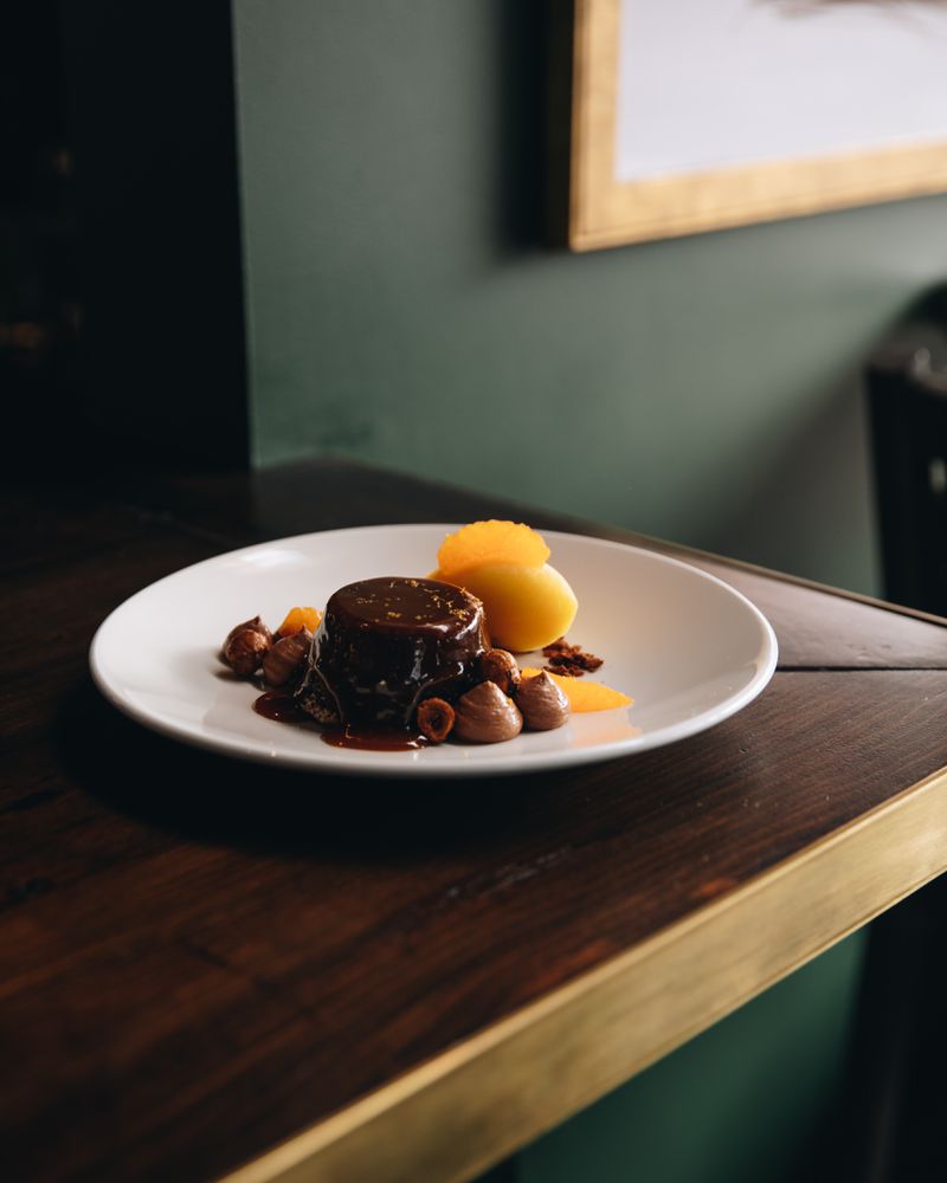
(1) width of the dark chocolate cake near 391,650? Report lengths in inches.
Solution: About 2.2 inches
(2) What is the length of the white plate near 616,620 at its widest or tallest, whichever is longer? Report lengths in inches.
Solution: About 10.9 inches
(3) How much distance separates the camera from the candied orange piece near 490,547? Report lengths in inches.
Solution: About 31.6 inches
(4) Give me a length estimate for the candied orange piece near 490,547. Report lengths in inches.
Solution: About 1.8 inches
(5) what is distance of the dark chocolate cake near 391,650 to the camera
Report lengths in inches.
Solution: About 28.7 inches
